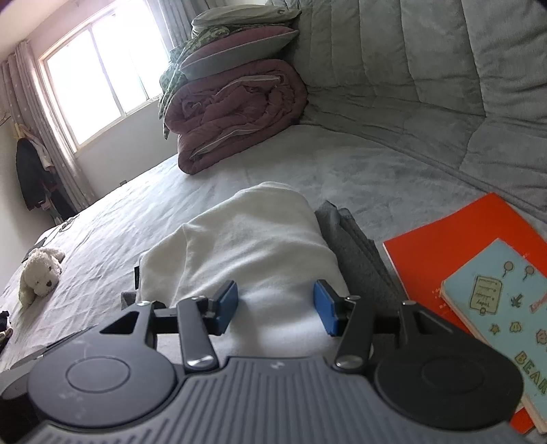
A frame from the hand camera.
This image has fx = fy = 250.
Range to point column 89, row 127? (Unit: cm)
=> 201.6
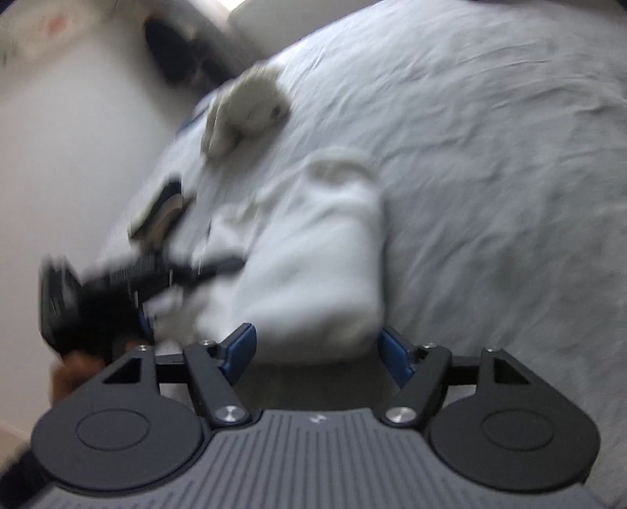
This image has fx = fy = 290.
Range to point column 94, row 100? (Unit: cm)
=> 142.1
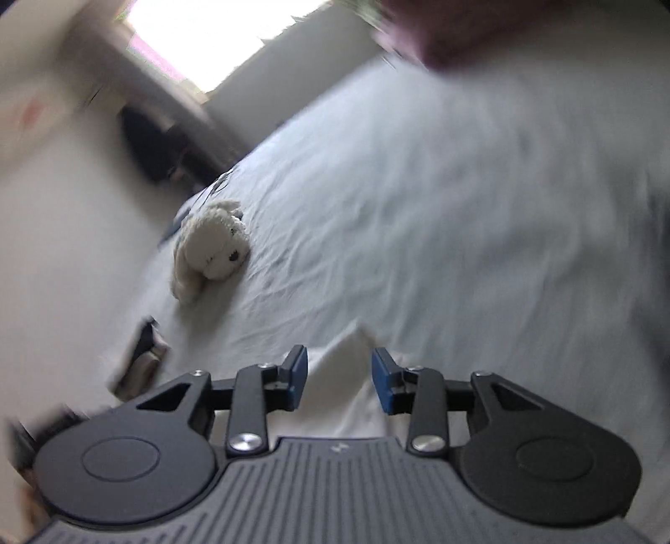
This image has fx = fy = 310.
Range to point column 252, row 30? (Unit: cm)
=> 177.1
